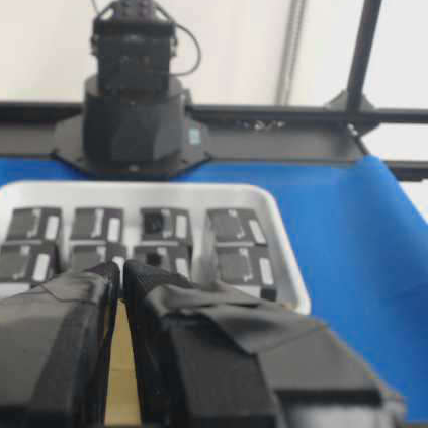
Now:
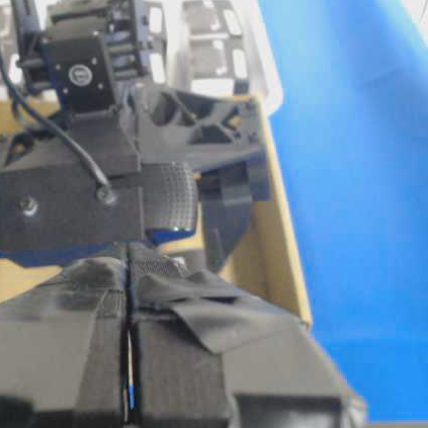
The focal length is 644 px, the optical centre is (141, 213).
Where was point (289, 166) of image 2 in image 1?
hidden
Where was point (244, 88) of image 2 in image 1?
[271, 295]
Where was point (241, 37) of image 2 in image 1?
[266, 246]
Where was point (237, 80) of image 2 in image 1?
[264, 287]
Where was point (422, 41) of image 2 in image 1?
out of view
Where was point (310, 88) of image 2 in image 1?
[337, 299]
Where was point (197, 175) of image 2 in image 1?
hidden
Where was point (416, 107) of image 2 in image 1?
out of view
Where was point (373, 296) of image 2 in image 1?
out of view
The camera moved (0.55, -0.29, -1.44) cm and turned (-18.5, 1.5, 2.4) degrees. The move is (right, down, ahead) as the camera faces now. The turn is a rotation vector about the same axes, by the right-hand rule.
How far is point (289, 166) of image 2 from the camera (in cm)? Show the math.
Match in image 1: hidden, so can't triangulate
Depth ≈ 51.2 cm
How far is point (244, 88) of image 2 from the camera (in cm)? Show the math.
Match in image 1: (271, 295)
Lens distortion: small
Corrected for the turn = (271, 295) rotated by (18.5, -1.5, -2.4) degrees = (254, 80)
Parallax in x = 254 - 244 = 10 px
Pixels from centre = 254 - 141 = 113 px
Depth = (focal length * move right - pixels from centre * move ahead) / parallax = (644 * 0.55 - 113 * (-1.44)) / 10 = (354.2 - (-162.72)) / 10 = 516.92 / 10 = 51.7 cm
